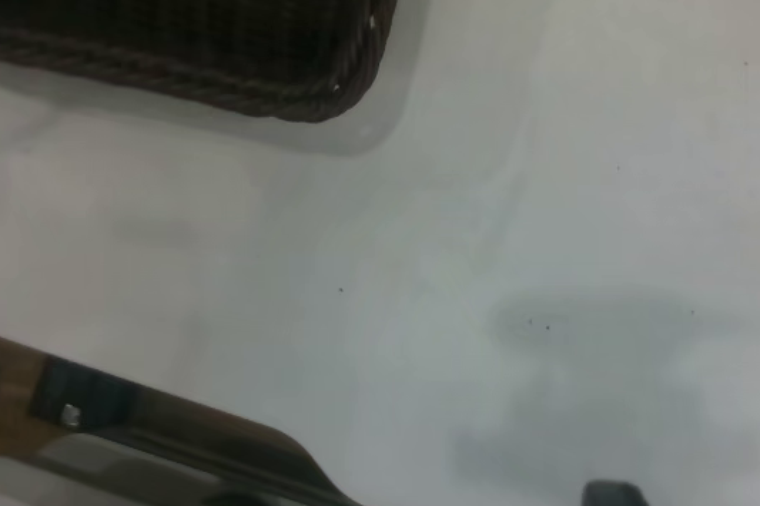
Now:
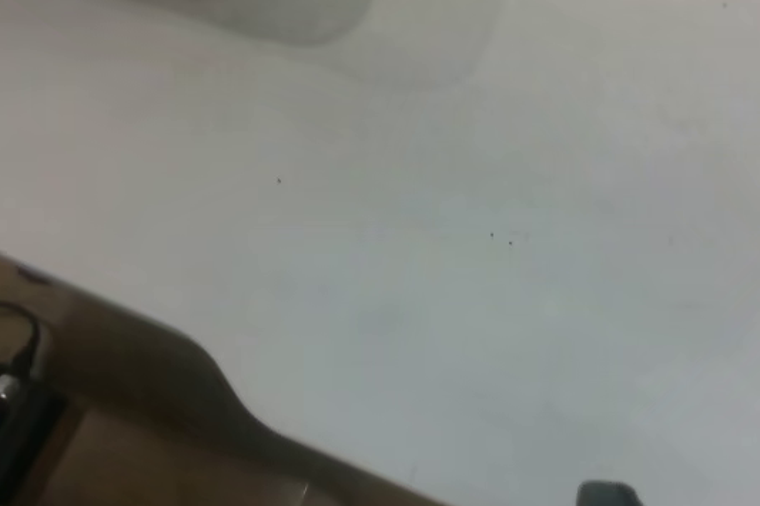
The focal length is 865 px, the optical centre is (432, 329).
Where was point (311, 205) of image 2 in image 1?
[373, 312]
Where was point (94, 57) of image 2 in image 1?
[170, 192]
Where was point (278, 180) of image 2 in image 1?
[342, 291]
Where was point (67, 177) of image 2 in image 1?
[166, 306]
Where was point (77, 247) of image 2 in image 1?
[184, 367]
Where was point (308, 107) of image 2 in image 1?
[361, 219]
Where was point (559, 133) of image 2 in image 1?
[589, 221]
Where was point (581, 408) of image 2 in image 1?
[617, 473]
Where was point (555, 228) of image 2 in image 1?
[588, 314]
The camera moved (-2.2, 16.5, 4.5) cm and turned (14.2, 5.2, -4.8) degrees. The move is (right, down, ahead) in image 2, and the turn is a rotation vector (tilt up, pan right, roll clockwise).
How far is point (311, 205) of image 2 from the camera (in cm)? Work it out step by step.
Match in image 1: (373, 312)
Lens distortion: small
Without the rotation = (373, 312) rotated by (-14.2, -5.2, 4.8) degrees = (283, 522)
Shift in y = 522 - 205 = 317 px
Pixels from centre = 522 - 329 = 193 px
Depth = (focal length * move down - pixels from centre * move ahead) / shift = (865 * 16.5 - 193 * 4.5) / 317 = (14272.5 - 868.5) / 317 = 13404 / 317 = 42.3 cm
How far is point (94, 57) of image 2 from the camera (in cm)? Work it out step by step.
Match in image 1: (170, 192)
Lens distortion: small
Without the rotation = (170, 192) rotated by (-14.2, -5.2, 4.8) degrees = (89, 381)
Shift in y = 381 - 57 = 324 px
Pixels from centre = 381 - 329 = 52 px
Depth = (focal length * move down - pixels from centre * move ahead) / shift = (865 * 16.5 - 52 * 4.5) / 324 = (14272.5 - 234) / 324 = 14038.5 / 324 = 43.3 cm
